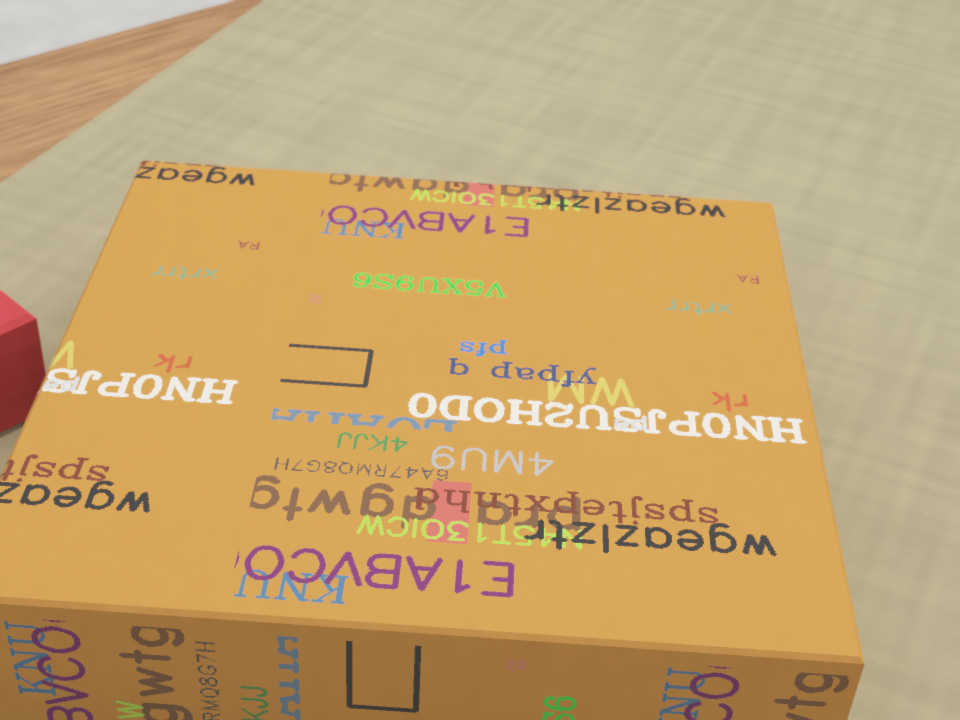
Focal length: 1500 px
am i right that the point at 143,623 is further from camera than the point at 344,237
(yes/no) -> No
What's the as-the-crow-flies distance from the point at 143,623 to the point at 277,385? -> 5.9 cm
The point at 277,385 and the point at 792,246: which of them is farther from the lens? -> The point at 792,246
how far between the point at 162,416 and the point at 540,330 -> 7.6 cm
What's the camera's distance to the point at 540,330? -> 29.8 cm
